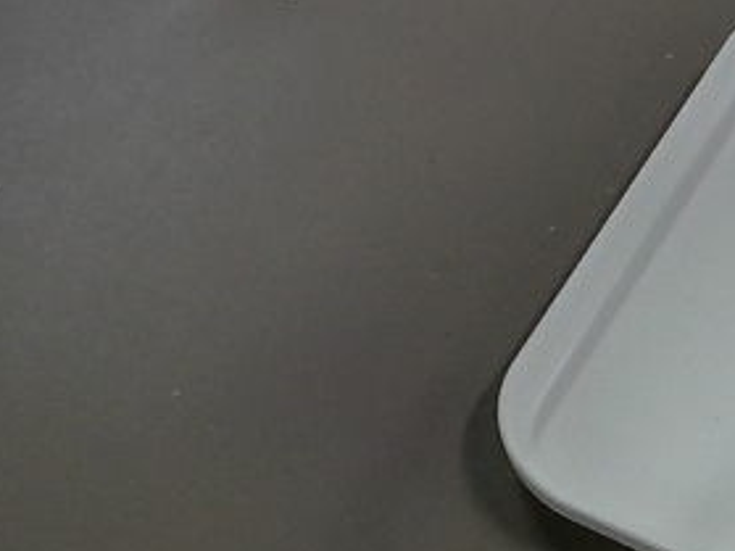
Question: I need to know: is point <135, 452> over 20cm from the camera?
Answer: Yes

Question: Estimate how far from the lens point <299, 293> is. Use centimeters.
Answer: I'd estimate 37.8cm.

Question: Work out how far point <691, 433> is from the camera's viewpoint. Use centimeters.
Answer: Estimated at 33.3cm.

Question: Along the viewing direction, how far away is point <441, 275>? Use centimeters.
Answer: The depth is 37.8cm.

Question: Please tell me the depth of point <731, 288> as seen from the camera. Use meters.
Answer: It's about 0.364m away.

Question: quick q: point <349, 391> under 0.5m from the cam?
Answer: Yes

